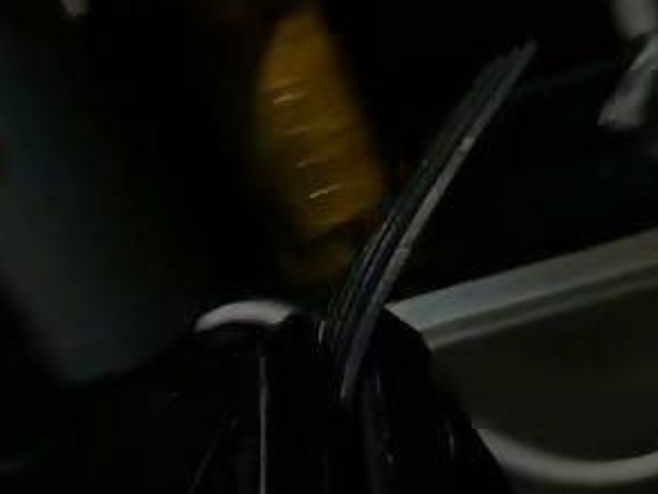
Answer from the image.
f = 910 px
Nearer to camera: pixel (266, 396), or pixel (43, 86)? Use a full sentence. Answer: Of pixel (266, 396) and pixel (43, 86), the one in front from the camera's view is pixel (266, 396).
How much farther from the camera is pixel (266, 178) than pixel (138, 436)? Use a full sentence. Answer: The distance from the camera to pixel (266, 178) exceeds that to pixel (138, 436) by 8.0 centimeters.
Could you estimate how far pixel (144, 277) is from the camera? Use a full sentence. Answer: Relative to the camera, pixel (144, 277) sits at a depth of 50.9 centimeters.
